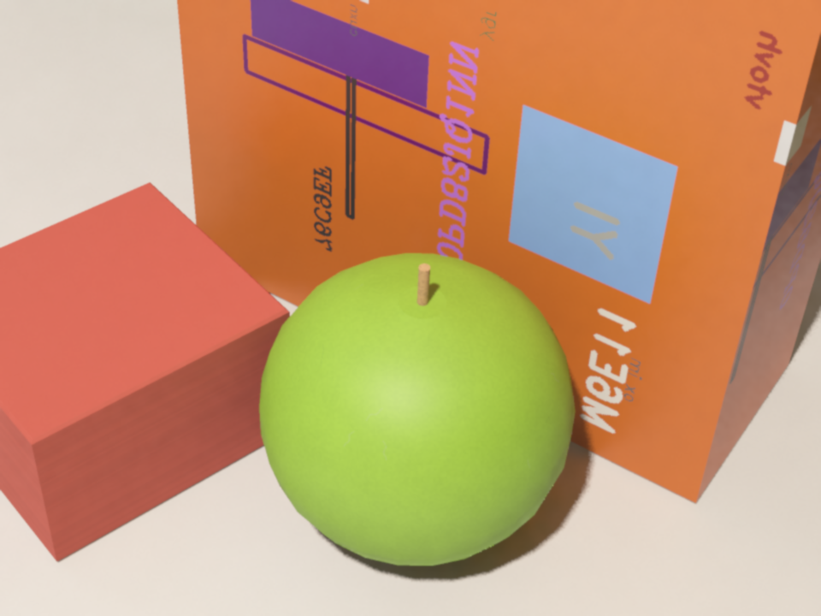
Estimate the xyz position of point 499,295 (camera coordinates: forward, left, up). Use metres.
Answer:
(0.330, -0.020, 0.003)

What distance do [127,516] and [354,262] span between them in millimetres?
89

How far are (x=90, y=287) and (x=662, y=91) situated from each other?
146 millimetres

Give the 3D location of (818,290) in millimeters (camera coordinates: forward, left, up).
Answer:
(430, -120, 5)

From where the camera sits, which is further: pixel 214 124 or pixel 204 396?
pixel 214 124

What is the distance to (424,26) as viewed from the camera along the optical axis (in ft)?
1.079

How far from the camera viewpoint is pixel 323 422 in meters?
0.314

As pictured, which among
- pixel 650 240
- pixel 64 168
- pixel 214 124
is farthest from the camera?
pixel 64 168

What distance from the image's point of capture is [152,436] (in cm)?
34.6

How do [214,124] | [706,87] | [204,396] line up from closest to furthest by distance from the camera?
1. [706,87]
2. [204,396]
3. [214,124]

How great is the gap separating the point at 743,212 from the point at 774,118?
0.025 metres

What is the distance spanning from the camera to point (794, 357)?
41.0cm

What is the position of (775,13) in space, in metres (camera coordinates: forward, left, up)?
(0.277, -0.069, 0.056)

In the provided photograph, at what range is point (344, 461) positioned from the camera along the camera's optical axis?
0.313 m

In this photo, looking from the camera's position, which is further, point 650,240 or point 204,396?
point 204,396

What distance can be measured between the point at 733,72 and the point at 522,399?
82 mm

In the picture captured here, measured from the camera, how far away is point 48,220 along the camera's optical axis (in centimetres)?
44.1

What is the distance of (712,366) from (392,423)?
0.080m

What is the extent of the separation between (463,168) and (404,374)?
61mm

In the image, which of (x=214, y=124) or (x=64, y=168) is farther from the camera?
(x=64, y=168)

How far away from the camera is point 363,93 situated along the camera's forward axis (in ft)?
1.156

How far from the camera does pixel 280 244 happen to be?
404 mm

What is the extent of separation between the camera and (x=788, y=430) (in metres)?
0.389
